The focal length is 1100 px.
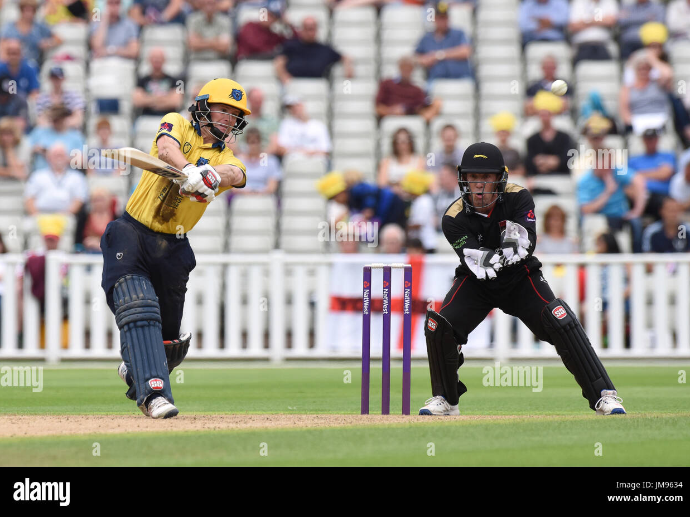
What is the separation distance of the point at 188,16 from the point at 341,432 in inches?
457

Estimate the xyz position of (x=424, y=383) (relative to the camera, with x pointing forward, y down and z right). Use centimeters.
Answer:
(1040, 118, 75)

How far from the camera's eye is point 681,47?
16.1m

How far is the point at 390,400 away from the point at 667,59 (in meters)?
9.26

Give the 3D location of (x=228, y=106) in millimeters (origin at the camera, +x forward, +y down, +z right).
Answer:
(7389, -1018, -777)

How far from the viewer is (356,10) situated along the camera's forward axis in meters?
16.9

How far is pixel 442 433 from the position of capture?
6.24 m

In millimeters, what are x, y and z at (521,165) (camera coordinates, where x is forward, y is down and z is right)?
(14337, -1208, 2301)

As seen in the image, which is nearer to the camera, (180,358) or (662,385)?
(180,358)

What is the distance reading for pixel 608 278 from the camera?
1288 cm

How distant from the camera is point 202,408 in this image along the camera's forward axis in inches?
328

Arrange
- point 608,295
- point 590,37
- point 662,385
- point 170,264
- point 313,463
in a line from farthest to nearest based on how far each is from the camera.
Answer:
point 590,37
point 608,295
point 662,385
point 170,264
point 313,463

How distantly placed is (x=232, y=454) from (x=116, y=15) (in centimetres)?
1228

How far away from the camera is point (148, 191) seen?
7.31 meters

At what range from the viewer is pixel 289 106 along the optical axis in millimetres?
14994

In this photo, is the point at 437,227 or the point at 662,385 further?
the point at 437,227

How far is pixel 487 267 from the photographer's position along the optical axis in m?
7.30

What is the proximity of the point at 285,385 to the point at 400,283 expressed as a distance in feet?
8.72

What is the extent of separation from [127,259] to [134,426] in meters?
1.16

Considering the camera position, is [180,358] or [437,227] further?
[437,227]

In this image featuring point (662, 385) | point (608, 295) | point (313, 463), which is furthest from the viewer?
point (608, 295)

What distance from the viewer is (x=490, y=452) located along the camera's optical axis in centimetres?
567

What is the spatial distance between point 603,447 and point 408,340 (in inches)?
79.7
